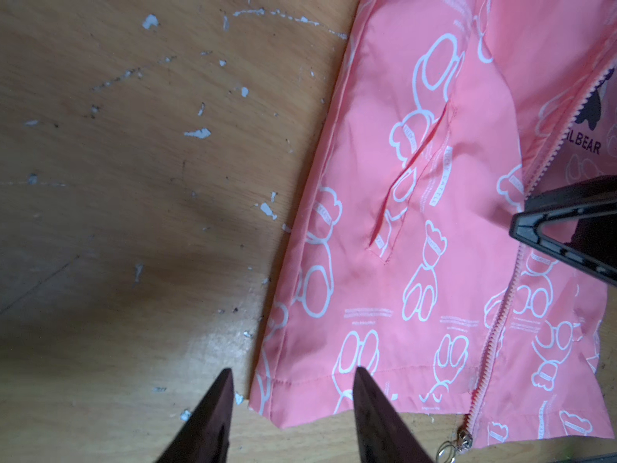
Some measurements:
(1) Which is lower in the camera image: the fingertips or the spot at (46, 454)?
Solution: The spot at (46, 454) is lower in the camera image.
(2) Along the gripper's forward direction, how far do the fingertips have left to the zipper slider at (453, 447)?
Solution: Estimated 6.0 centimeters.
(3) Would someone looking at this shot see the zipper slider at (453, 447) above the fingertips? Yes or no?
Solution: No.
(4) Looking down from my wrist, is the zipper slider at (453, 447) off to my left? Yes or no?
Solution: no
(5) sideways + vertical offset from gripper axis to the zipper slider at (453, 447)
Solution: Go 15.1 centimeters right and 17.5 centimeters down.
